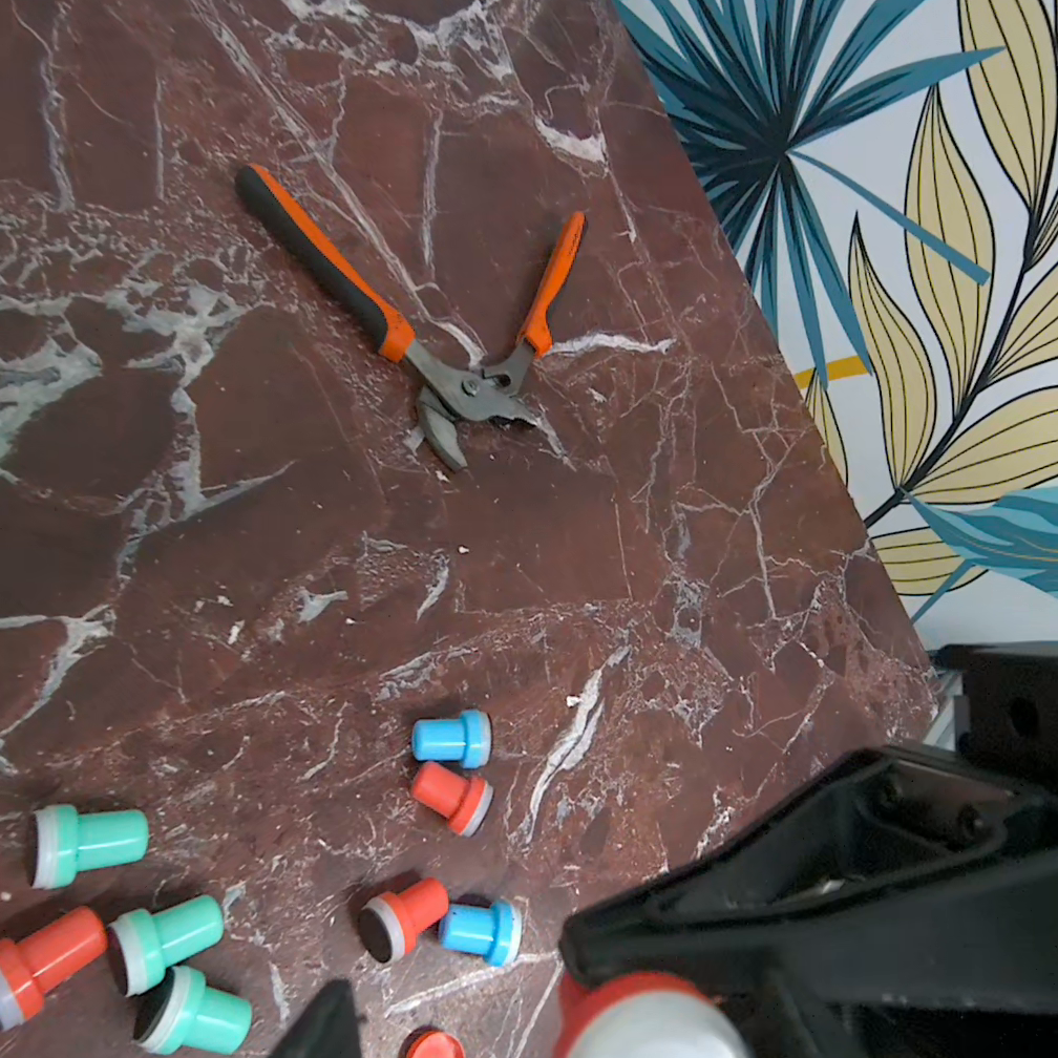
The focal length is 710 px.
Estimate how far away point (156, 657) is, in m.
0.29
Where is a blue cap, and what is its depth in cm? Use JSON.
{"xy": [447, 736], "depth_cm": 33.9}
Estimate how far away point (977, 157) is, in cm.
51.5
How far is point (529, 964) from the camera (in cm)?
35.4
